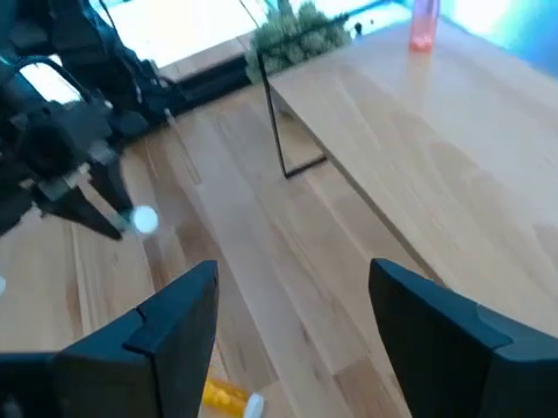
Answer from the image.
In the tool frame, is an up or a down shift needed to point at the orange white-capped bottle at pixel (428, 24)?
It's up in the gripper's frame.
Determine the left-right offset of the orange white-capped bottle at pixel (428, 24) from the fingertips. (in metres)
0.143 metres right.
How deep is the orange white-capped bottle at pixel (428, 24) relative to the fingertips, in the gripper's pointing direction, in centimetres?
Estimated 29.3 centimetres.
